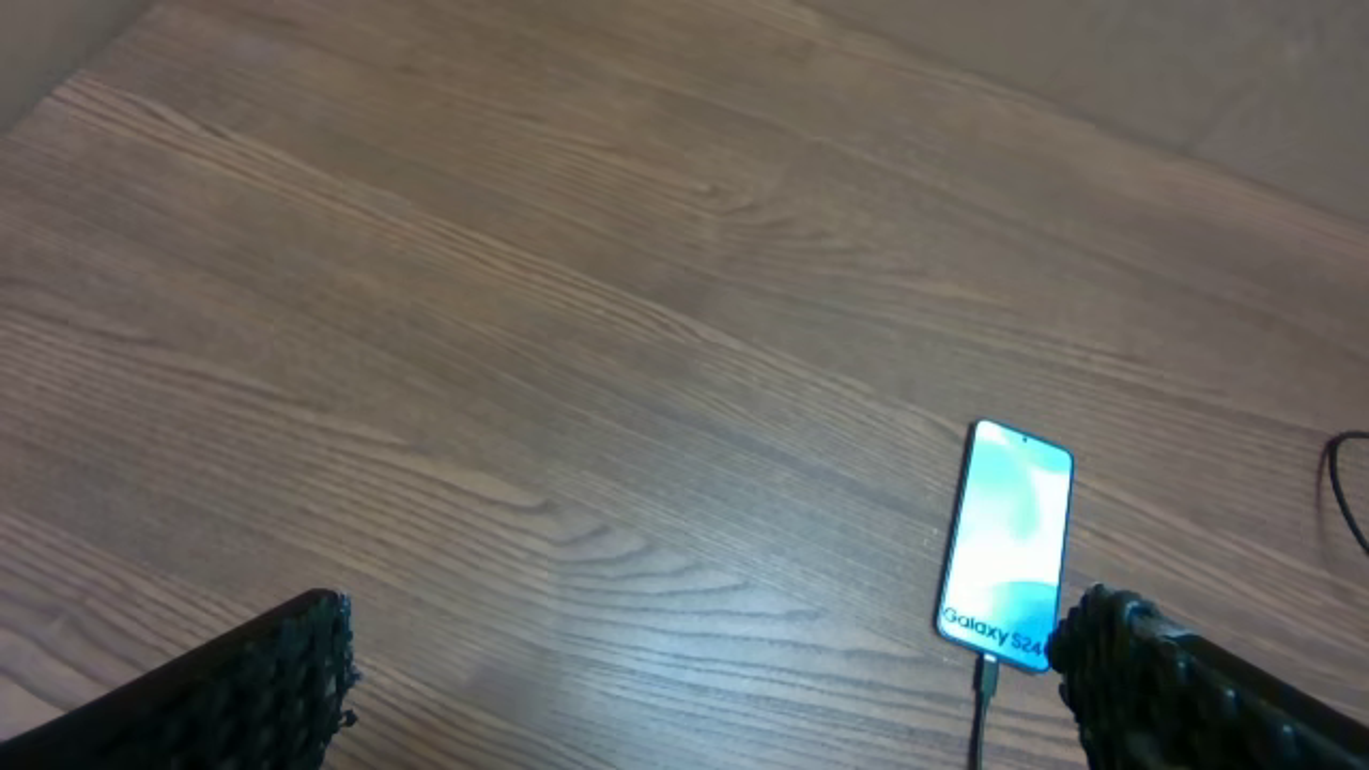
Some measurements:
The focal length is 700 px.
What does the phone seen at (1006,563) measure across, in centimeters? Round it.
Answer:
7
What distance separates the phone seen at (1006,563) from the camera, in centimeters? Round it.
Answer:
45
